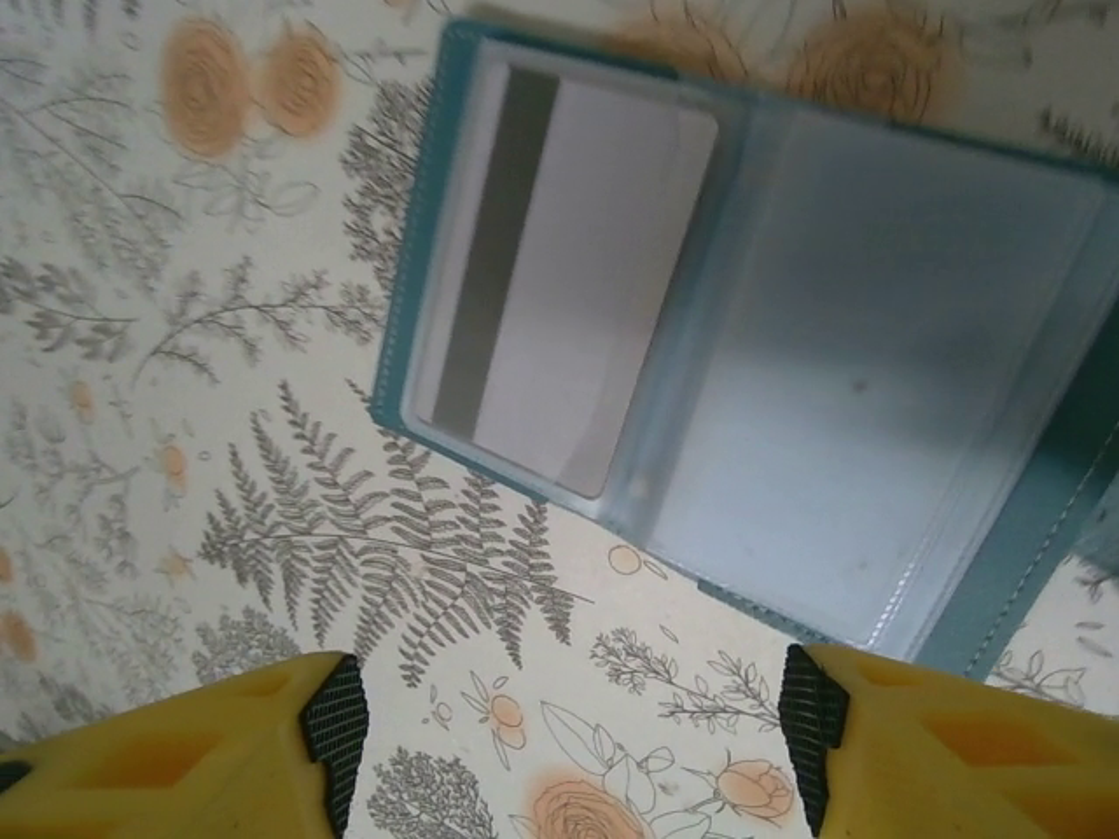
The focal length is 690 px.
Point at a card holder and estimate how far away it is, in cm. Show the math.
Location: (822, 367)
Opposite edges: (704, 578), (814, 109)
Size in the image = √((814 - 704)² + (578 - 109)²) = 482 px
Actual size ≈ 9.8 cm
Distance = focal length · actual size / size in the image = 690 · 9.8 / 482 = 14.0 cm
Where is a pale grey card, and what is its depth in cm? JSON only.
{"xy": [577, 298], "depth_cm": 15.2}
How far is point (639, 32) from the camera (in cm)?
14.5
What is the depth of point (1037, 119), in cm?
11.7
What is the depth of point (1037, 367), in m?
0.12
